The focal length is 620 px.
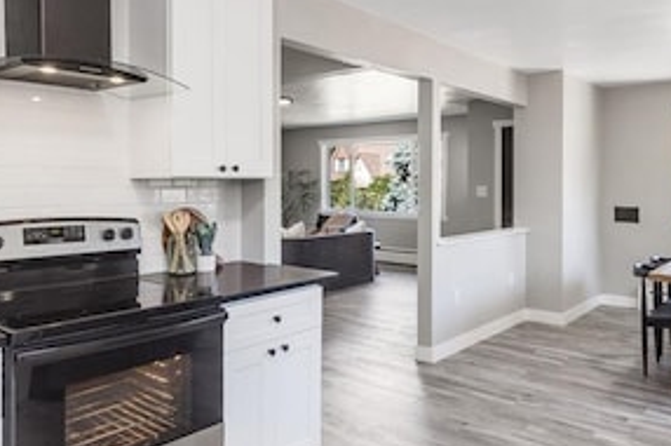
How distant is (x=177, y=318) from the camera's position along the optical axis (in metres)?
2.16

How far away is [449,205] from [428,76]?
14.7ft

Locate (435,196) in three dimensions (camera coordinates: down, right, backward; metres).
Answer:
(-0.23, 0.76, -4.91)

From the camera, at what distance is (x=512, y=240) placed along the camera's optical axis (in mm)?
6157

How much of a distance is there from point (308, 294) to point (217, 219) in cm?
68

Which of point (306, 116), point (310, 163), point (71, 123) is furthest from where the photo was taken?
point (310, 163)

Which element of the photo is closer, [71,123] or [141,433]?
[141,433]

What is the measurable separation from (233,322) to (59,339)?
76 centimetres

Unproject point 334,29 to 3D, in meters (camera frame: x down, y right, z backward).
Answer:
(-1.17, -0.02, -3.63)

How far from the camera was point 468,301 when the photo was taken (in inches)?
213

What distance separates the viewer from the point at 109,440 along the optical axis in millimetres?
2036

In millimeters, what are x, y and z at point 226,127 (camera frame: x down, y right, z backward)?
(-442, -511, -2783)

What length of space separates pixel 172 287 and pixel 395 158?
8384 mm

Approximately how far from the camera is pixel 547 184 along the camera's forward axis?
20.3 ft

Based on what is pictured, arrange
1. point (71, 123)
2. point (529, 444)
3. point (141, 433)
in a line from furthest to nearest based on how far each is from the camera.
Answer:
point (529, 444) → point (71, 123) → point (141, 433)

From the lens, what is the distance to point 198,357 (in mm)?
2269

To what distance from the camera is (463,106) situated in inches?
334

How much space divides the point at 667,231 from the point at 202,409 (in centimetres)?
608

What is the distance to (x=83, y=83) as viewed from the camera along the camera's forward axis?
8.04ft

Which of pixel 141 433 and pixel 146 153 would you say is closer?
pixel 141 433

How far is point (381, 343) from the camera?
5458mm

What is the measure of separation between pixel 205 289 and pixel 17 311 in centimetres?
69

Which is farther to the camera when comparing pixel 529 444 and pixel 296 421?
pixel 529 444
